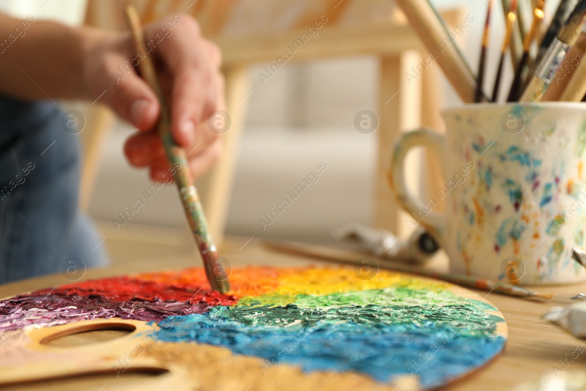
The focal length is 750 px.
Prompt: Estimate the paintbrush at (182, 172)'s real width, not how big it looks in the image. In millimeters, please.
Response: 12 mm

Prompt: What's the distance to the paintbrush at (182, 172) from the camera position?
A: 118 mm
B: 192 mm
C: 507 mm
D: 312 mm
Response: C: 507 mm

